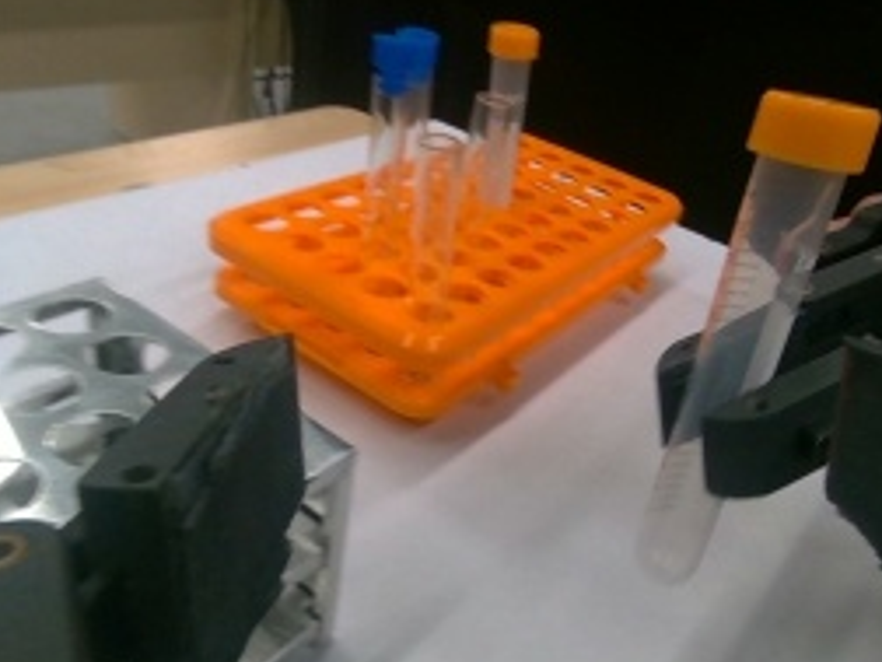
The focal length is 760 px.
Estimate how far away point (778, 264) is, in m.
0.147
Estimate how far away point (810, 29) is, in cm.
97.0
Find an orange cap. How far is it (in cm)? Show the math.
Pixel: (813, 131)
Opposite edges: (757, 121), (873, 144)
Apparent span = √((873 − 757)² + (144 − 121)²) = 118 px
Real span ≈ 2.1 cm
Depth = focal length × real span / apparent span = 760 × 2.1 / 118 = 13.5 cm
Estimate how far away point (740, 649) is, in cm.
24.7
